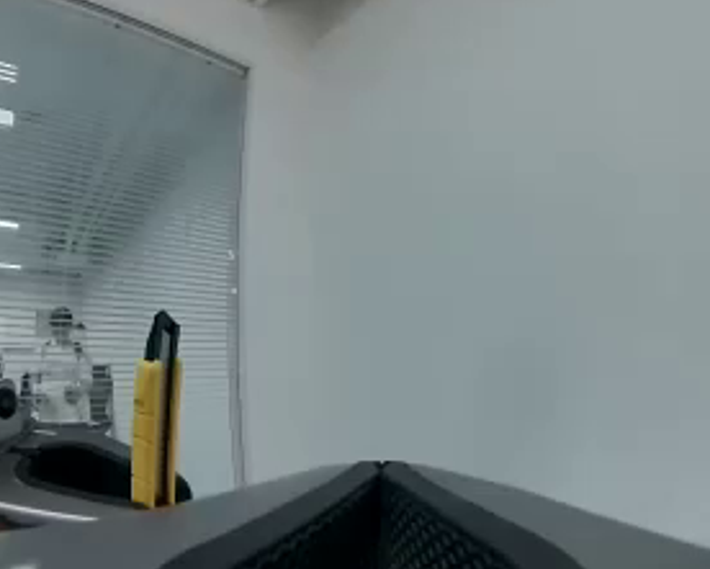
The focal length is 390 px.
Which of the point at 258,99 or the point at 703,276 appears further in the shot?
the point at 258,99

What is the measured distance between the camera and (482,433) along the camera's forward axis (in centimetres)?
75.4

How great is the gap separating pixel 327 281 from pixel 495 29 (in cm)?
82.7

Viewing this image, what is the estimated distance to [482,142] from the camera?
83.3 cm

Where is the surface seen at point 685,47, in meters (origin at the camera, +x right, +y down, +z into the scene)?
(0.609, -0.455, 0.516)

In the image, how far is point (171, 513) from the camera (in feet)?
0.255

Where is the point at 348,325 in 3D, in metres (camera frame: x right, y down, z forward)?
(-0.019, 0.115, 1.081)

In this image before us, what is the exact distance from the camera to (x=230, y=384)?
40.31 inches

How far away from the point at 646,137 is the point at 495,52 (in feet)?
1.415

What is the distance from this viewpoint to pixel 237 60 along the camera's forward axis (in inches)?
45.81

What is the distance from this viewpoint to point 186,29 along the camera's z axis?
3.556 ft

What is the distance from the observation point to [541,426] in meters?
0.669

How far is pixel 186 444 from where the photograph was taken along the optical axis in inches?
36.17

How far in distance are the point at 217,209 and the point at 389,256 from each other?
1.679 feet

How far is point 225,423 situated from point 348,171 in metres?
0.797

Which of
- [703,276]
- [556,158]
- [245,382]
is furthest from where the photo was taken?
[245,382]

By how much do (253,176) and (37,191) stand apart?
0.593 meters

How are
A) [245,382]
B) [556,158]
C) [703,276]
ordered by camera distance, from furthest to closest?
[245,382]
[556,158]
[703,276]

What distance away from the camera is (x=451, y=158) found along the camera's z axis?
2.916ft

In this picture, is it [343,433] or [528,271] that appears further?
[343,433]

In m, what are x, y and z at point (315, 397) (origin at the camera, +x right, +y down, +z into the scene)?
(-0.123, 0.342, 1.151)

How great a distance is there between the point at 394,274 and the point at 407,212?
16.0 centimetres

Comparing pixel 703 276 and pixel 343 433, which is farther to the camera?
pixel 343 433
